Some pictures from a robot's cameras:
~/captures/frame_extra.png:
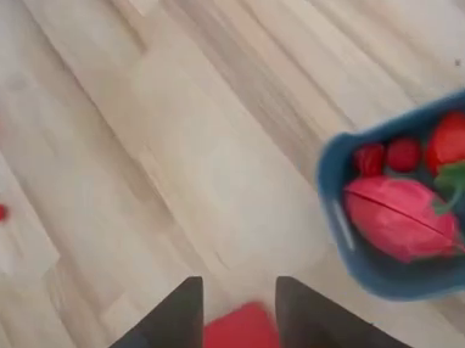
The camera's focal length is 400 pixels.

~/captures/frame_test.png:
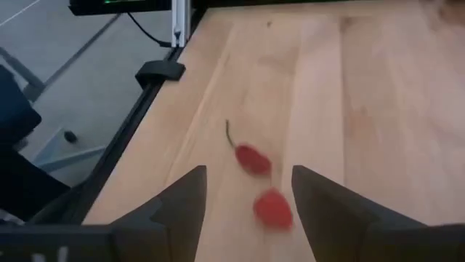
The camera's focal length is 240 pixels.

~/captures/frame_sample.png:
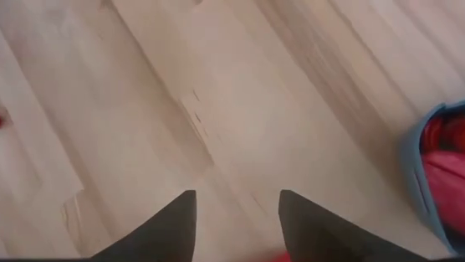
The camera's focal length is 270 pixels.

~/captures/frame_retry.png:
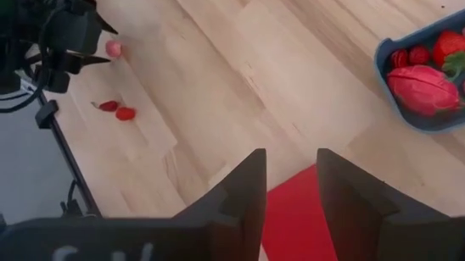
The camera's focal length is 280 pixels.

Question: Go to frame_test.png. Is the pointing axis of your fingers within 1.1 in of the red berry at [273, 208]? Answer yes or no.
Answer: no

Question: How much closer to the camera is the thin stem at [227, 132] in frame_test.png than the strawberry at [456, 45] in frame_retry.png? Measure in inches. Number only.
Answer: 1.9

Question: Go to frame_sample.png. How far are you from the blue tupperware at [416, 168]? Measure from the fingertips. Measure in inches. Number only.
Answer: 4.9

